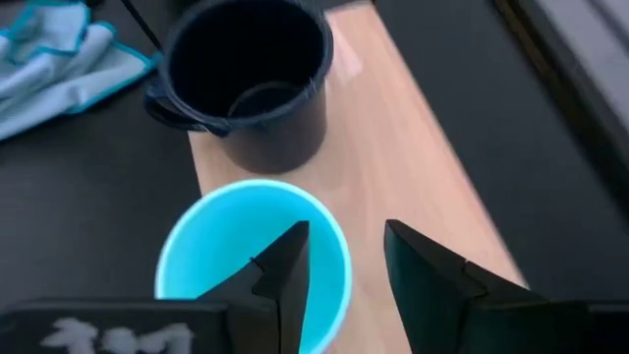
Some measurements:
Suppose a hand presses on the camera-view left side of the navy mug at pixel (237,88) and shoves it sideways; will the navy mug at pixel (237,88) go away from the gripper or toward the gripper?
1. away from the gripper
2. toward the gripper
2
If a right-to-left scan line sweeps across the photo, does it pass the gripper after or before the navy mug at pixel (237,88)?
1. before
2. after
1
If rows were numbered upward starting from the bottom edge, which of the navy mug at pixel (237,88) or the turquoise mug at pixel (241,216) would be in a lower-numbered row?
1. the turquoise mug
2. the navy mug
1
